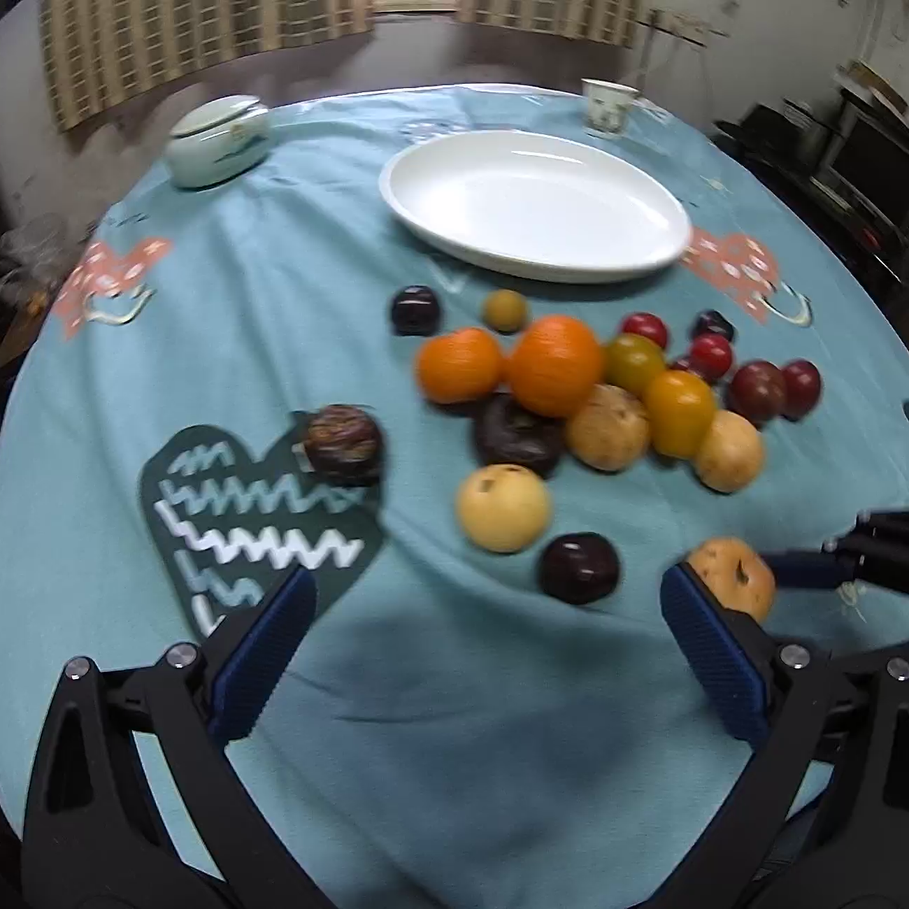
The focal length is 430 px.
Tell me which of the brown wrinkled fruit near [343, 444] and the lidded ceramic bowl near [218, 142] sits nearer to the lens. The brown wrinkled fruit.
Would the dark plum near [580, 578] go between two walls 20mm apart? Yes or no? No.
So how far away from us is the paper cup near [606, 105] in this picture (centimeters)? 41.9cm.
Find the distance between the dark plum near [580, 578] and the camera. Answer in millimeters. 164mm.
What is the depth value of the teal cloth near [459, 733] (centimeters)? 14.3cm.
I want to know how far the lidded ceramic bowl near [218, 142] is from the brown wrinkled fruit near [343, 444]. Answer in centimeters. 40.5cm.
